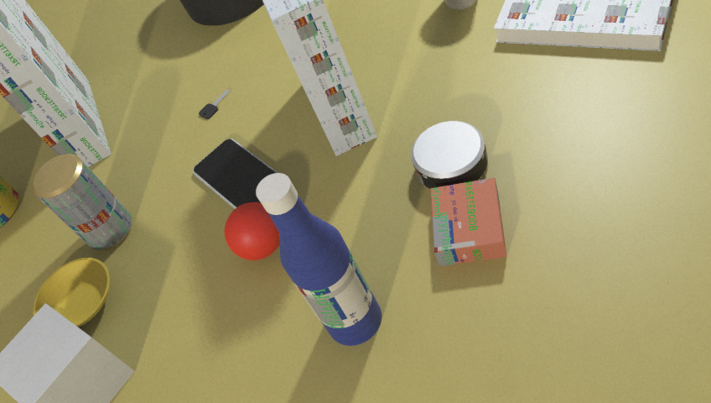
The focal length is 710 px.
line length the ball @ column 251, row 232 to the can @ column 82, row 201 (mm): 222
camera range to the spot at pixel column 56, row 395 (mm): 717
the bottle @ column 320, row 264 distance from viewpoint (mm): 624
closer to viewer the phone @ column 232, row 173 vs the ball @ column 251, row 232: ball
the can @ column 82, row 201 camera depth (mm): 850
